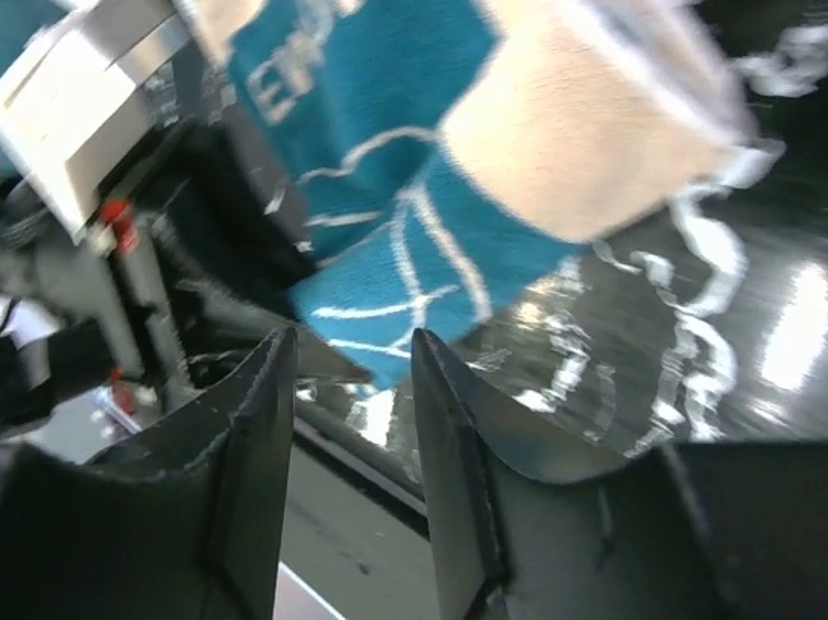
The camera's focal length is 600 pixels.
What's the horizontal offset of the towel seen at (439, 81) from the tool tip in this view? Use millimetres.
36 mm right
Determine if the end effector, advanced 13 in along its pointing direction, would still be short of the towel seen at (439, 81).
no
